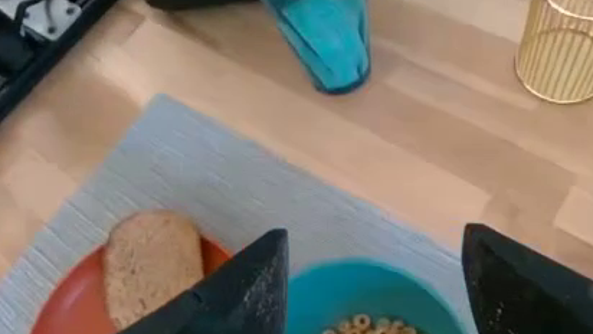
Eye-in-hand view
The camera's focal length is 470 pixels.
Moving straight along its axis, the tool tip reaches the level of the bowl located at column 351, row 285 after 17.1 centimetres.
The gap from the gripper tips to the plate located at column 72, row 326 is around 35.9 centimetres.
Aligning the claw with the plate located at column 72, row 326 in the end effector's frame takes 21.9 centimetres to the left and 19.5 centimetres down.
